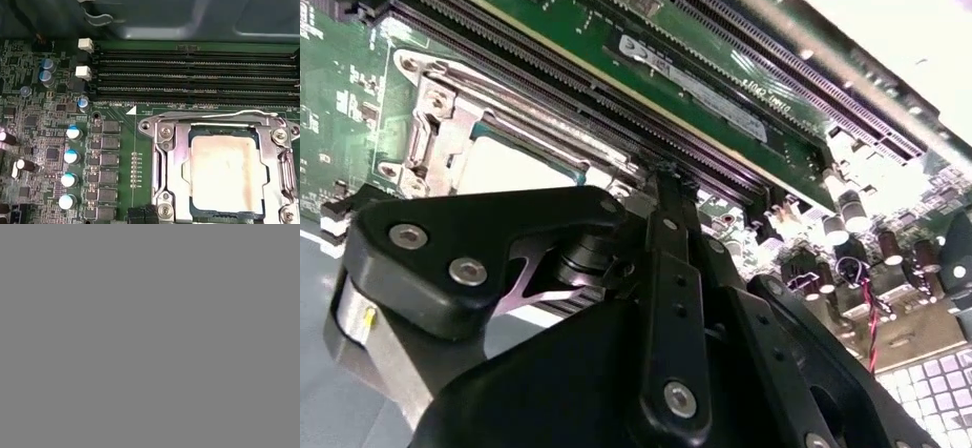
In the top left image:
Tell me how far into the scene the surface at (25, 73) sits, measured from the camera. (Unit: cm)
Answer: ~18.9 cm
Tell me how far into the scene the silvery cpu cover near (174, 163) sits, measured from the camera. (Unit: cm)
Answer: ~17.0 cm
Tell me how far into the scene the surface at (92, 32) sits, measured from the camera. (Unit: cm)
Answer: ~19.4 cm
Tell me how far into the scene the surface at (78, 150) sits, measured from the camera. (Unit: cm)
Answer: ~17.5 cm
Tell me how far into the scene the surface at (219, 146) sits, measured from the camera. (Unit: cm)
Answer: ~17.2 cm
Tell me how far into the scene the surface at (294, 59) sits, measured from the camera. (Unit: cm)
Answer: ~19.5 cm
